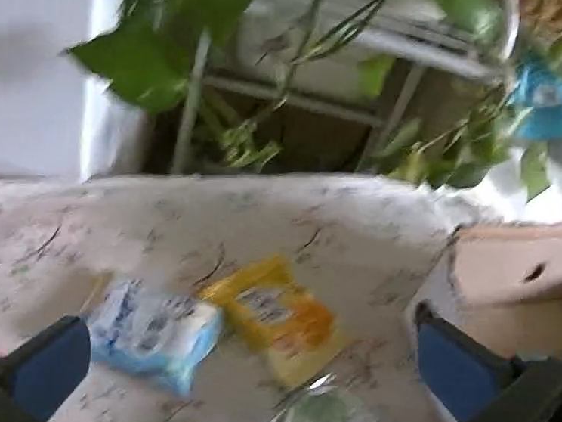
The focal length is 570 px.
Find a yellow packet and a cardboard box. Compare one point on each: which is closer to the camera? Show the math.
Yellow packet: pixel (276, 316), depth ≈ 34.2 cm
Cardboard box: pixel (523, 289), depth ≈ 38.2 cm
Compare the depths: 34.2 < 38.2
Closer to the camera: yellow packet
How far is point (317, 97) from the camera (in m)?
0.678
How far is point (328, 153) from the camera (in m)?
0.782
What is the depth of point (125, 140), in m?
0.534
